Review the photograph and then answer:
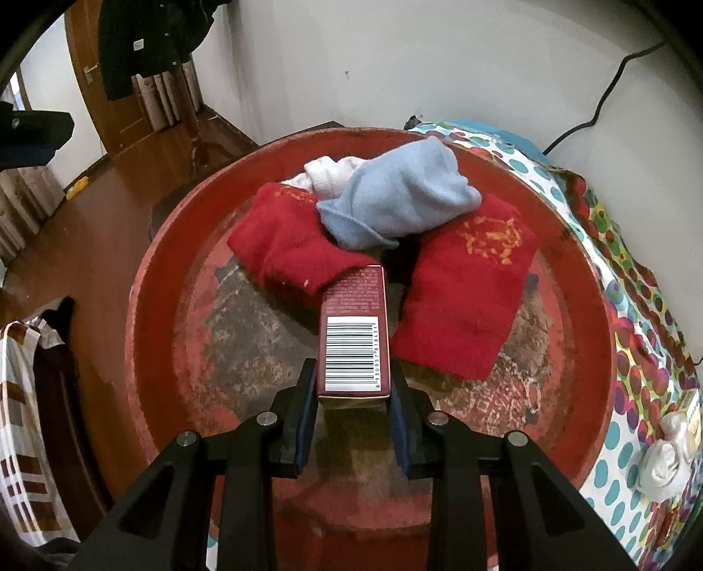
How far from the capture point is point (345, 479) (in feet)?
0.389

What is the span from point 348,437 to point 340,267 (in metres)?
0.088

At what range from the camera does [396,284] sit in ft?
0.578

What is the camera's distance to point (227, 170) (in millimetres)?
178

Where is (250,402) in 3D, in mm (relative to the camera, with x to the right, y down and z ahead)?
(-57, 58, 136)

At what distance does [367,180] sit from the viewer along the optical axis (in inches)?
4.84

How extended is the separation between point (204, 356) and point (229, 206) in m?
0.123

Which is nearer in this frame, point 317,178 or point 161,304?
point 161,304

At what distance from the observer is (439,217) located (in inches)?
4.76

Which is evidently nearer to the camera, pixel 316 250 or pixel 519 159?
pixel 316 250

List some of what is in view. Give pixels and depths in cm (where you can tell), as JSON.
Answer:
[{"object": "tray", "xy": [175, 281], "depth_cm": 15.9}, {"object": "box", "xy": [355, 333], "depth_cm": 11.1}, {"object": "cloth", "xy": [650, 351]}]

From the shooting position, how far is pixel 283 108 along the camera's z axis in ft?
2.465

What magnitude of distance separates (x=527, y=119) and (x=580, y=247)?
8.93 inches

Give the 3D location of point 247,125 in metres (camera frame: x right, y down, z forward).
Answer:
(-0.537, -0.894, 1.117)

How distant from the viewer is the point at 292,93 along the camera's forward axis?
2.129ft

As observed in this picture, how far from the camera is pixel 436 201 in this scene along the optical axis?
0.113 meters

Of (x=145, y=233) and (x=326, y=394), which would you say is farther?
(x=145, y=233)
